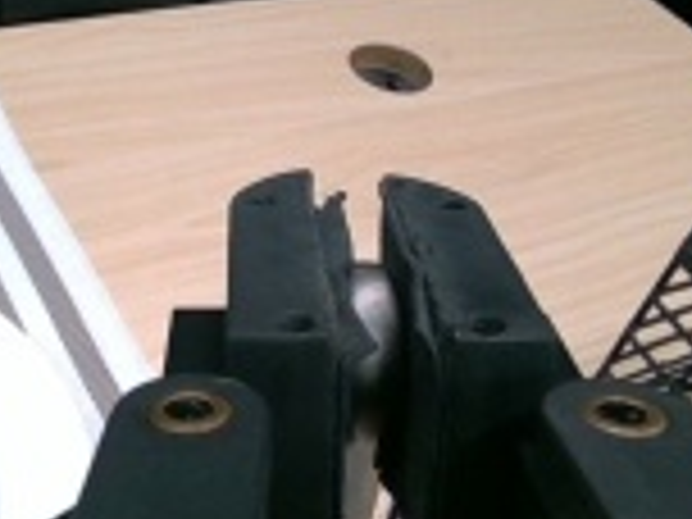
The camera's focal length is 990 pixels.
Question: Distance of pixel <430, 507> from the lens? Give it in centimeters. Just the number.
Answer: 8.4

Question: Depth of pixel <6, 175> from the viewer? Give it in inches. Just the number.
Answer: 17.0

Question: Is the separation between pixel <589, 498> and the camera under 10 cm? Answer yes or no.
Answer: yes

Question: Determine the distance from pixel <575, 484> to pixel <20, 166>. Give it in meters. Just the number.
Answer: 0.411

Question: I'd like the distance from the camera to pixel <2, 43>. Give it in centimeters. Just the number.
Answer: 50.3

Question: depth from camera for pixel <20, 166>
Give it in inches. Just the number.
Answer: 17.3

